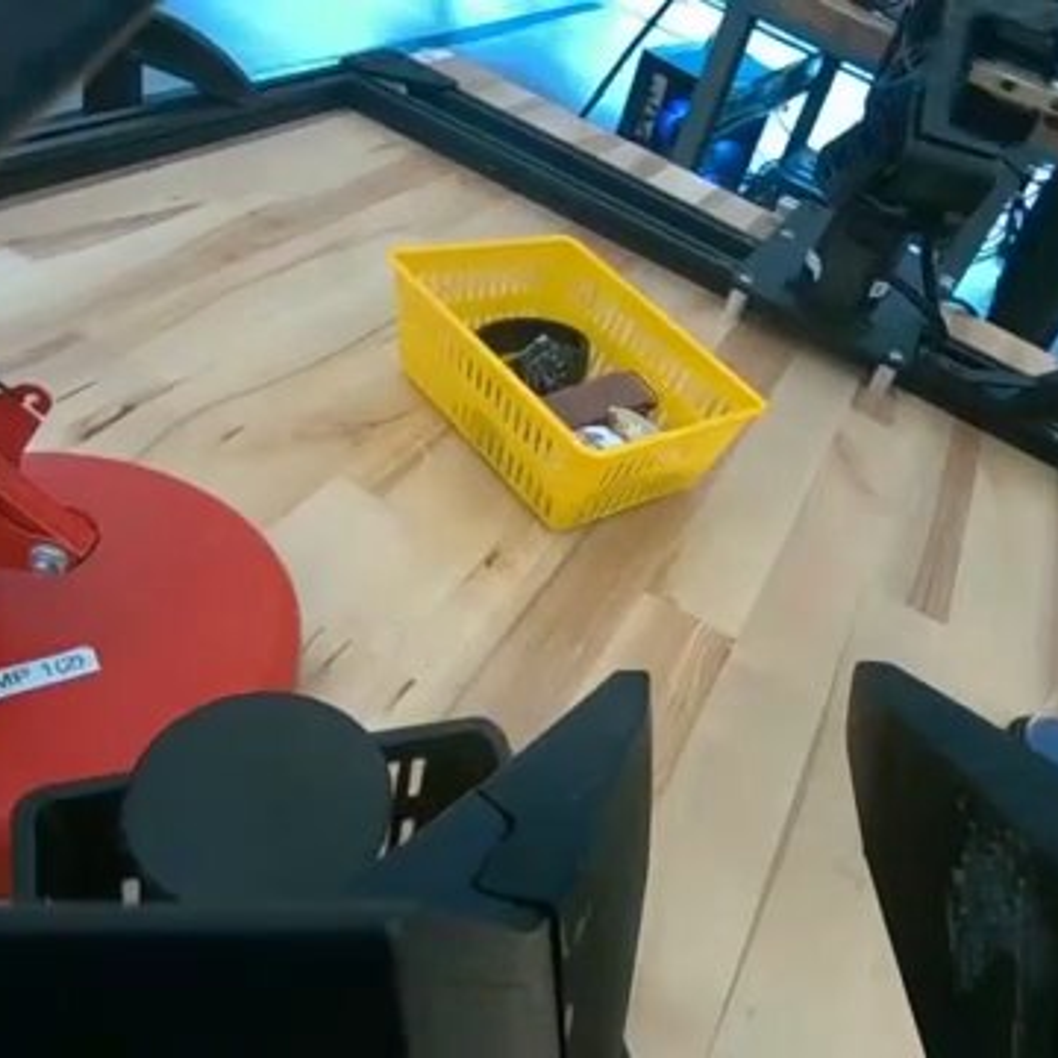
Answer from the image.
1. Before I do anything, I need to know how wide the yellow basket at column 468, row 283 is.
About 16.5 centimetres.
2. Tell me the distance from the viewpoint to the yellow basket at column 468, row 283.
About 46.0 centimetres.
